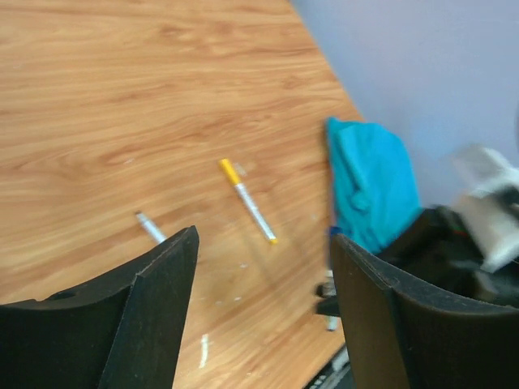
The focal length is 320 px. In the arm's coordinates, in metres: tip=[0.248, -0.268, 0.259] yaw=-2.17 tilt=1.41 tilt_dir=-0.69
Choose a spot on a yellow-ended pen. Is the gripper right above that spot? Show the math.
Yellow-ended pen: pixel (225, 165)
Going straight down, the gripper lands at: (147, 311)
Error right in the image ≈ 0.067 m
Error up in the image ≈ 0.205 m
Image right, in the arm's axes = (cos(yaw), sin(yaw)) = (cos(-2.17), sin(-2.17)) = (-0.564, -0.826)
Image up, in the arm's axes = (-sin(yaw), cos(yaw)) = (0.826, -0.564)
Move = error right · image right + error up · image up = 0.067 · (-0.564, -0.826) + 0.205 · (0.826, -0.564) = (0.132, -0.171) m
Target = tip + move = (0.248, -0.268) + (0.132, -0.171) = (0.380, -0.439) m
Distance to move = √(0.132² + (-0.171)²) = 0.216 m
Lined up (within 0.02 m)? 0.216 ≥ 0.02, so no
